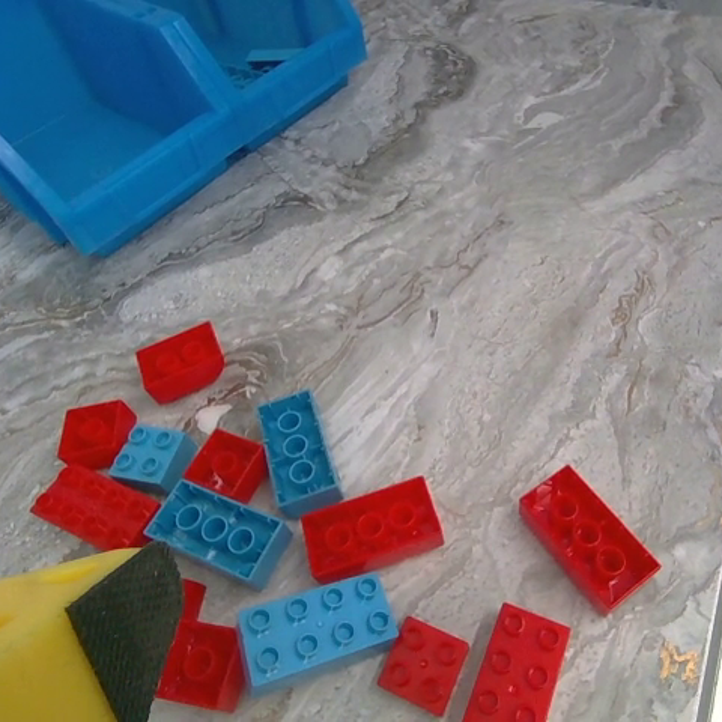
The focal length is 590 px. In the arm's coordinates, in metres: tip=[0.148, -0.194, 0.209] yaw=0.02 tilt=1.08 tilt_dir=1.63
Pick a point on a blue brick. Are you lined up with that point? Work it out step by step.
Blue brick: pixel (318, 629)
Going straight down, the gripper lands at: (496, 709)
Offset right in the image ~ -0.074 m
Offset up in the image ~ 0.028 m
Image right, in the arm's axes = (cos(yaw), sin(yaw)) = (cos(0.02), sin(0.02)) = (1.000, 0.020)
Image up, in the arm's axes = (-sin(yaw), cos(yaw)) = (-0.020, 1.000)
Move = offset right * image right + offset up * image up = -0.074 * (1.000, 0.020) + 0.028 * (-0.020, 1.000) = (-0.075, 0.027) m
Target = tip + move = (0.148, -0.194) + (-0.075, 0.027) = (0.073, -0.167) m
Length of the move = sqrt((-0.075)**2 + 0.027**2) = 0.080 m
Lined up (within 0.02 m)? 0.080 >= 0.02, so no
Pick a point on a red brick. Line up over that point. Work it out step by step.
Red brick: pixel (590, 537)
Going straight down, the gripper lands at: (496, 709)
Offset right in the image ~ 0.046 m
Offset up in the image ~ 0.070 m
Image right, in the arm's axes = (cos(yaw), sin(yaw)) = (cos(0.02), sin(0.02)) = (1.000, 0.020)
Image up, in the arm's axes = (-sin(yaw), cos(yaw)) = (-0.020, 1.000)
Move = offset right * image right + offset up * image up = 0.046 * (1.000, 0.020) + 0.070 * (-0.020, 1.000) = (0.045, 0.071) m
Target = tip + move = (0.148, -0.194) + (0.045, 0.071) = (0.193, -0.123) m
Length of the move = sqrt(0.045**2 + 0.071**2) = 0.084 m
Lined up before moving (within 0.02 m)? 0.084 >= 0.02, so no
